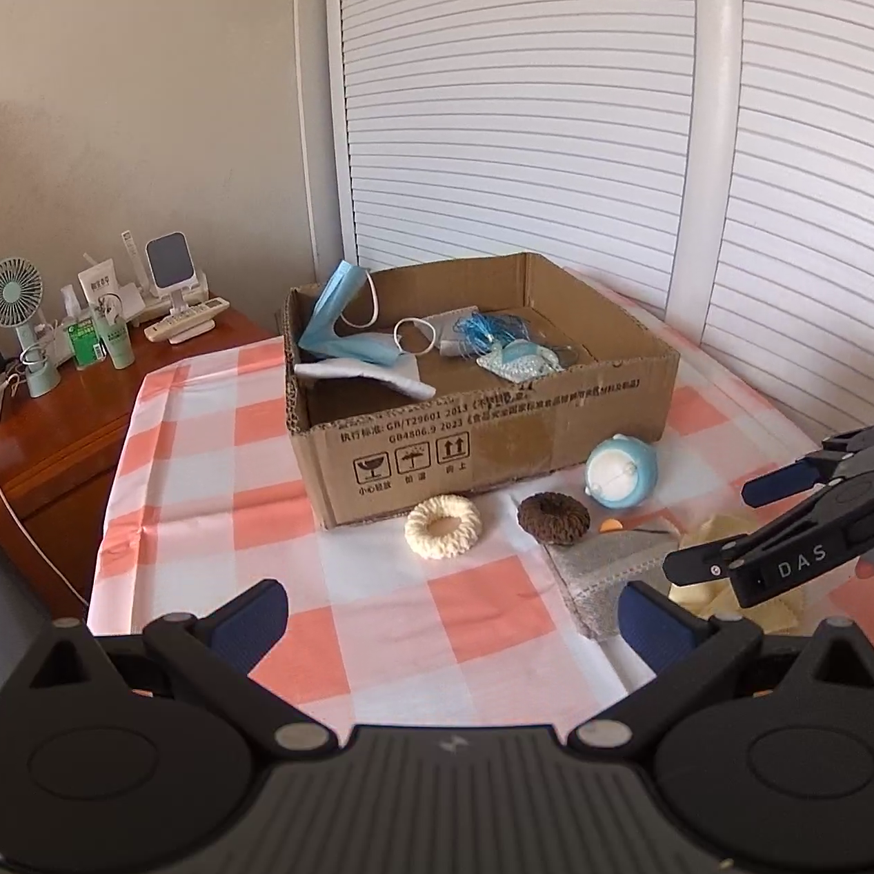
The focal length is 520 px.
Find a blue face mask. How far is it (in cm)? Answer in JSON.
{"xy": [319, 337], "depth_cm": 42.6}
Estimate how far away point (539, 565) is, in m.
0.28
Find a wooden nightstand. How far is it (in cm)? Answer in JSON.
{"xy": [54, 450], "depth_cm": 46.7}
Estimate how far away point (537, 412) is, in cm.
29.8
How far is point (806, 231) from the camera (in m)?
0.37
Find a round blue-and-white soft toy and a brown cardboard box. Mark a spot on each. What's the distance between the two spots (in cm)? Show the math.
Round blue-and-white soft toy: at (621, 468), depth: about 28.9 cm
Brown cardboard box: at (372, 450), depth: about 27.7 cm
Offset across the image: about 14.2 cm
Depth offset = 28.9 - 27.7 = 1.2 cm
Distance = sqrt(offset across the image^2 + depth offset^2) = sqrt(14.2^2 + 1.2^2) = 14.3 cm
